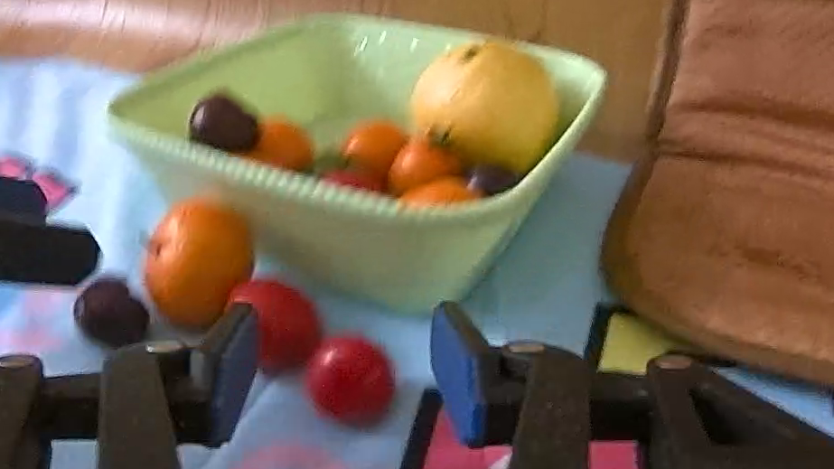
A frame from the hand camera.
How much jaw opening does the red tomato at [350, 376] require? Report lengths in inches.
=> 1.0 in
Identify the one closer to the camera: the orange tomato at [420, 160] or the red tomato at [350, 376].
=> The red tomato
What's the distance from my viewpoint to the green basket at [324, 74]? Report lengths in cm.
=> 36.3 cm
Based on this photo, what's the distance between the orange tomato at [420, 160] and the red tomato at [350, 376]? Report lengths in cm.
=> 10.7 cm
